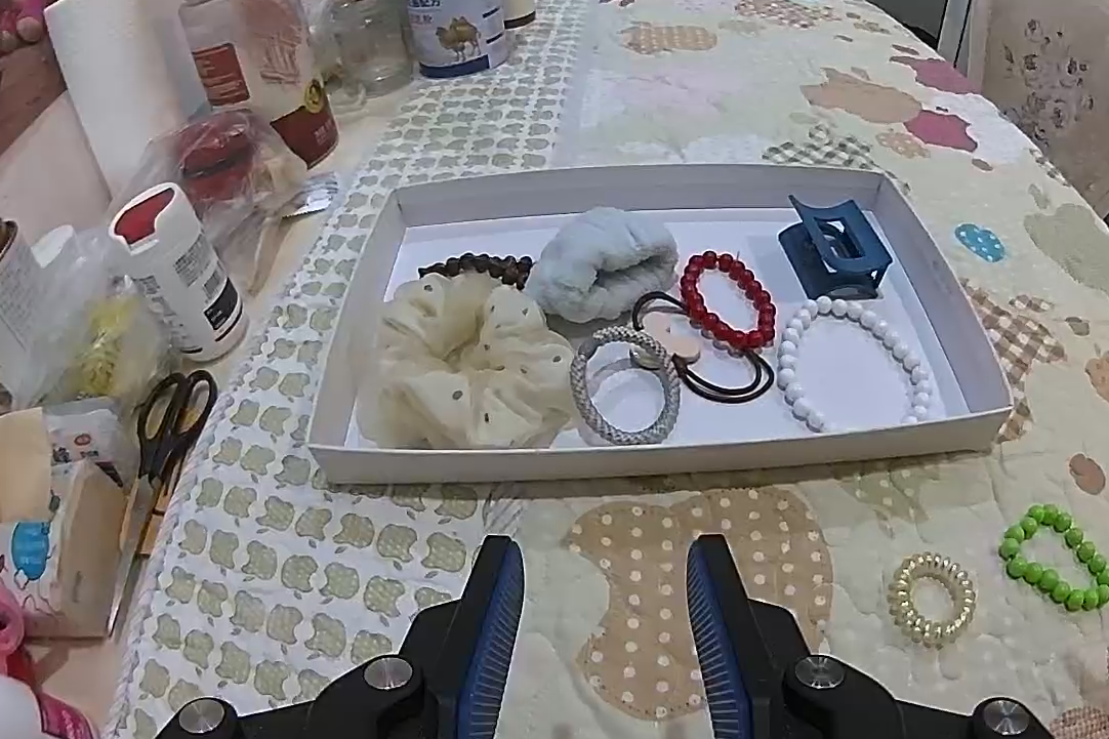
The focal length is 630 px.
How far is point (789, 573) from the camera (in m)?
0.251
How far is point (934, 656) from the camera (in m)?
0.222
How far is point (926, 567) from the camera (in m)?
0.243
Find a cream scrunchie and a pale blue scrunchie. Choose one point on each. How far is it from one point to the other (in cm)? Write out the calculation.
Cream scrunchie: at (464, 361), depth ≈ 30.2 cm
Pale blue scrunchie: at (603, 263), depth ≈ 31.2 cm
Offset in the image plane ≈ 8.3 cm
Depth offset = 31.2 - 30.2 = 1.0 cm
Straight-line distance = √(offset in the image plane² + depth offset²) = √(8.3² + 1.0²) = 8.4 cm
